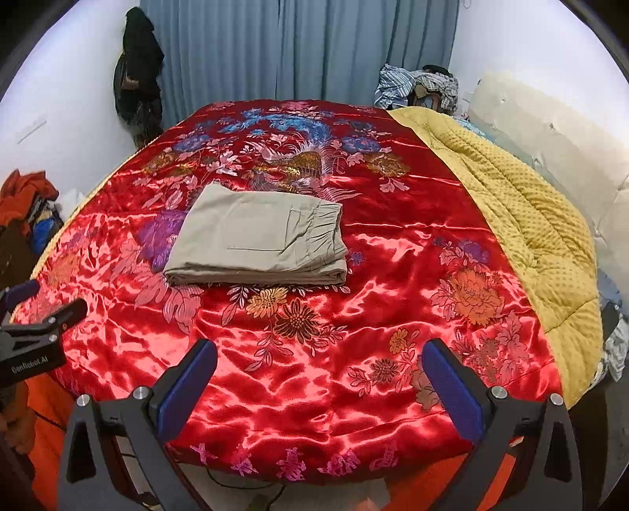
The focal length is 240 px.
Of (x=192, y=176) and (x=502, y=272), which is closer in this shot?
(x=502, y=272)

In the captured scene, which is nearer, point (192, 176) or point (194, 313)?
point (194, 313)

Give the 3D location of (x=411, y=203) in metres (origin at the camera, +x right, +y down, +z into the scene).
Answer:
(0.226, -0.163, 0.548)

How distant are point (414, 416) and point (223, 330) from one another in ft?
0.888

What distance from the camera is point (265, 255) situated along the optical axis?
0.374 m

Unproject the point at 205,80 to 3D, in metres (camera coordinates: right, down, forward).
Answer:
(-1.127, -1.868, 1.635)

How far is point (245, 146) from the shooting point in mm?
698

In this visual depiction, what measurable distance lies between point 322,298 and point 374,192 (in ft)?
1.146

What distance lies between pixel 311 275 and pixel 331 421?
20.8 centimetres

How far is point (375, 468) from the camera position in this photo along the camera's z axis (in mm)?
195

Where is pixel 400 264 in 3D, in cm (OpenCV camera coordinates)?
(14.3, -0.8, 41.2)

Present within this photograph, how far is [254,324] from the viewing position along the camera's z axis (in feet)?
1.032

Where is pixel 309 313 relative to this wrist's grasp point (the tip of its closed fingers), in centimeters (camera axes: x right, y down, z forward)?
(-1.5, 2.6, 20.6)

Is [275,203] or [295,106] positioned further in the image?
[295,106]

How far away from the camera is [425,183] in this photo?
24.35 inches

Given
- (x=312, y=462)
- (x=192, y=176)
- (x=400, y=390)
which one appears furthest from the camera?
(x=192, y=176)

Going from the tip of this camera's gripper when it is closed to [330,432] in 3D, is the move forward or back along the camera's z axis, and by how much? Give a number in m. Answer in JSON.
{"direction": "forward", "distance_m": 0.095}

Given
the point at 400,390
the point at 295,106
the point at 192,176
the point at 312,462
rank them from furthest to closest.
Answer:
the point at 295,106
the point at 192,176
the point at 400,390
the point at 312,462

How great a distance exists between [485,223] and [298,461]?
2.130 ft

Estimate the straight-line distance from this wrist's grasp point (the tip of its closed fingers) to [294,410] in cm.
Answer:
17.4

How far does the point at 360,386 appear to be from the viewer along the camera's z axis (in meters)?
0.271

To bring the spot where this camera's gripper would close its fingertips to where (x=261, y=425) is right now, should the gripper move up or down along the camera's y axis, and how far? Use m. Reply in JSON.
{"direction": "down", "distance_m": 0.140}

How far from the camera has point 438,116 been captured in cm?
96.0

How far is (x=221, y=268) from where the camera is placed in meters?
0.347

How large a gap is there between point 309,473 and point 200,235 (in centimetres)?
39.4

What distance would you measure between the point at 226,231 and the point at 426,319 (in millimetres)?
362

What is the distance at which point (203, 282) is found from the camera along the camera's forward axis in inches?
13.87
